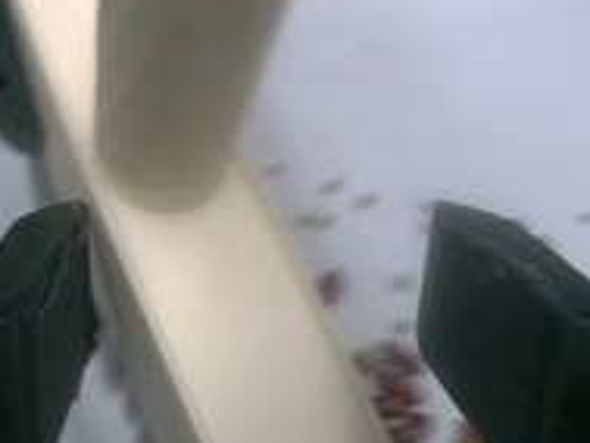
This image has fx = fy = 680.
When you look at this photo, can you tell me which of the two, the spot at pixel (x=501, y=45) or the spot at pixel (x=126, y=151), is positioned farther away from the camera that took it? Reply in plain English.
The spot at pixel (x=501, y=45) is the farther one.
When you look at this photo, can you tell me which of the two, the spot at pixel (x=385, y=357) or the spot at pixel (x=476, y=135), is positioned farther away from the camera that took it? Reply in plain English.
The spot at pixel (x=476, y=135) is the farther one.
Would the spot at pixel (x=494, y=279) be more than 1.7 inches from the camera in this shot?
Yes
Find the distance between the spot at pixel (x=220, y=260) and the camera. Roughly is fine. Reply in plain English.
That's 4 inches.
